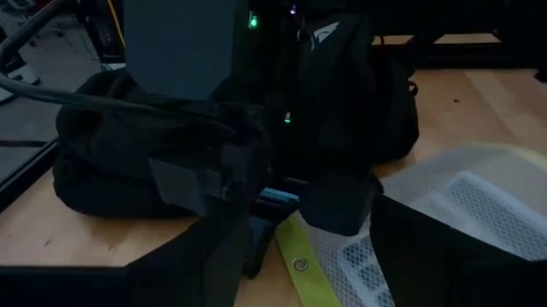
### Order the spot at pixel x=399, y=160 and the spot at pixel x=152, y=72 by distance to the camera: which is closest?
the spot at pixel x=152, y=72

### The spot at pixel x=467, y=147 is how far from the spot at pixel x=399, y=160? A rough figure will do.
3 inches

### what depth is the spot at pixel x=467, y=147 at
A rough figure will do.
14 inches

